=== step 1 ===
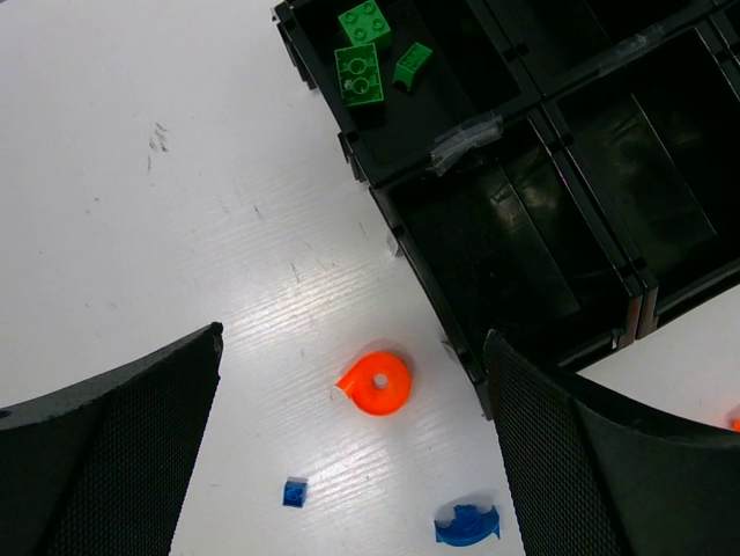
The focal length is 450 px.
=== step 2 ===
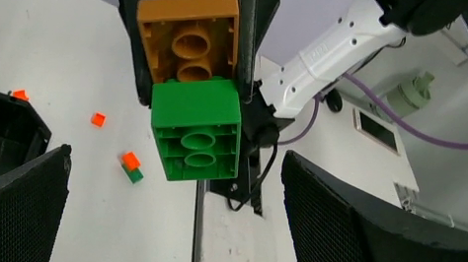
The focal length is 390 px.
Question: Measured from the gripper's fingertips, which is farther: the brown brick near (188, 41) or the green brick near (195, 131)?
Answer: brown brick

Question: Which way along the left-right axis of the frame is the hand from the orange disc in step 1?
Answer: left

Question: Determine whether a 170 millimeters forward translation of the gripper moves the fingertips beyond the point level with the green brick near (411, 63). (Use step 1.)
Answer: no

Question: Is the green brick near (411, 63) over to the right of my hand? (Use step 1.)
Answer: yes

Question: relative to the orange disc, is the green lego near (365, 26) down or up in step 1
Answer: up

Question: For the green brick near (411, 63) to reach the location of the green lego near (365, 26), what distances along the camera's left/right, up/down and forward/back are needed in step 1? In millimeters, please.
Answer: left 36; up 30; forward 0

